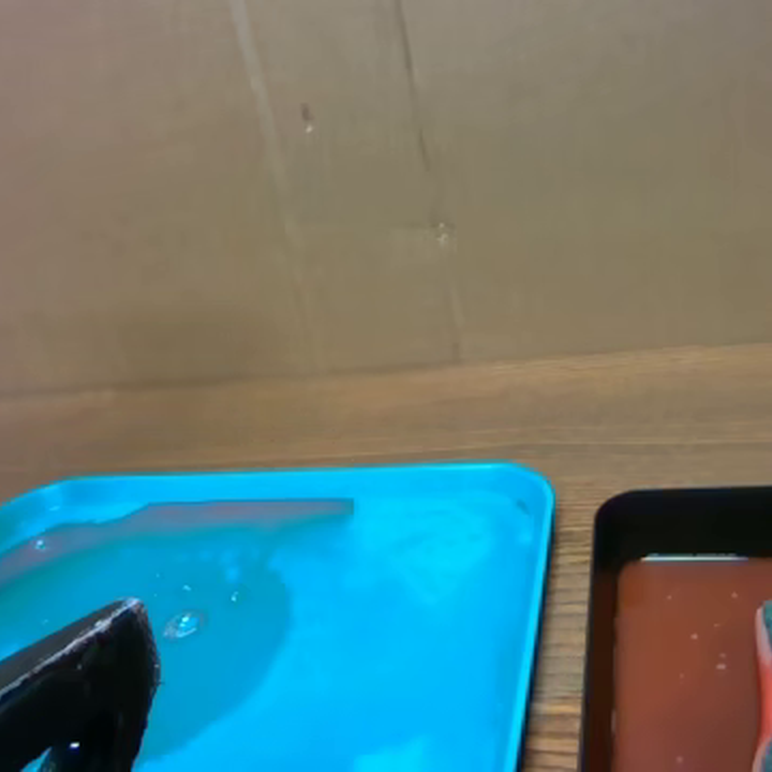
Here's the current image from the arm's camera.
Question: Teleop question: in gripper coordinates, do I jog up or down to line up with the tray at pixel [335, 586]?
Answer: down

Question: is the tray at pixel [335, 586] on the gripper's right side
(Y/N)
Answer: N

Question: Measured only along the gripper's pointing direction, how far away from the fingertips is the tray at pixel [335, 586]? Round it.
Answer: 24 centimetres

